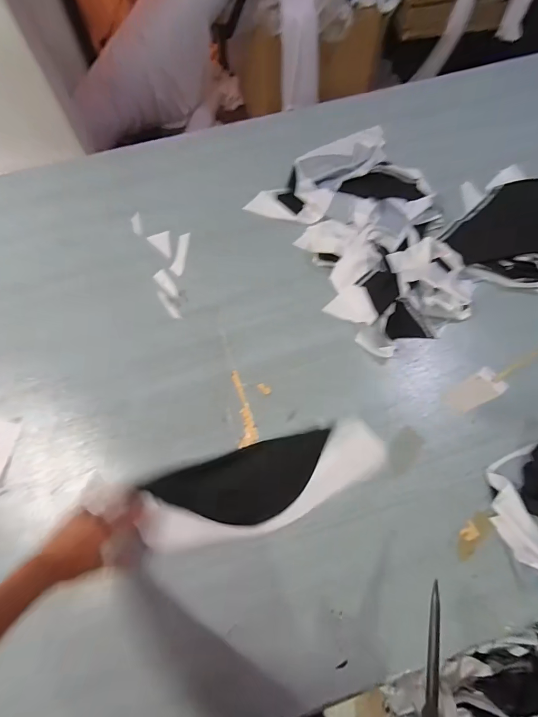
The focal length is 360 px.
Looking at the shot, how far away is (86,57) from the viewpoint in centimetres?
194.4

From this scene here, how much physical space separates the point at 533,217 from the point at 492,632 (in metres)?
0.983

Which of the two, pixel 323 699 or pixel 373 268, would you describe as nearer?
pixel 323 699

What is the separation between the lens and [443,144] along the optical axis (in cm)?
100.8

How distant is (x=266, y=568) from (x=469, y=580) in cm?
33.7

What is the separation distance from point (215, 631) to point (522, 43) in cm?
258.4

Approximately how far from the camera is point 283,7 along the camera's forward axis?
140.0 cm

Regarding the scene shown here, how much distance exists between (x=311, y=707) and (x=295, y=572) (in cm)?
17.6

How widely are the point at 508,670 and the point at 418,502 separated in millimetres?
906

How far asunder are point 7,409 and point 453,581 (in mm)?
872

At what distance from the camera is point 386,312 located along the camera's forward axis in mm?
749

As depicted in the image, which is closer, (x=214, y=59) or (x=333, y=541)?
(x=333, y=541)

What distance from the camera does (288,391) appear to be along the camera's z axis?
0.728 meters

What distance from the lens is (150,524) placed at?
62.7 centimetres

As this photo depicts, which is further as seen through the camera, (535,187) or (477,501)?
(535,187)

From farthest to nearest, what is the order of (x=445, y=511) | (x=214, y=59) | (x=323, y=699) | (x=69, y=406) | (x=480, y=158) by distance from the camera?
(x=214, y=59) > (x=480, y=158) > (x=69, y=406) > (x=445, y=511) > (x=323, y=699)

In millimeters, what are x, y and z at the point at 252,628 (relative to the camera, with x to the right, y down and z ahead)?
(-27, 443, 597)

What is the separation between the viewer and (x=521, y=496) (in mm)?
626

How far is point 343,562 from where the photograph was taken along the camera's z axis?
0.619 m

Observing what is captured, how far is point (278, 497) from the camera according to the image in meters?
0.660

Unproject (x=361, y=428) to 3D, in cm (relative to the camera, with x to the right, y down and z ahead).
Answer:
(17.3, 13.2, 68.3)

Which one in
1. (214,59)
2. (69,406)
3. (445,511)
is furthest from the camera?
(214,59)

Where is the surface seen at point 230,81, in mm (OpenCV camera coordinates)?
(-246, -1759, 2311)
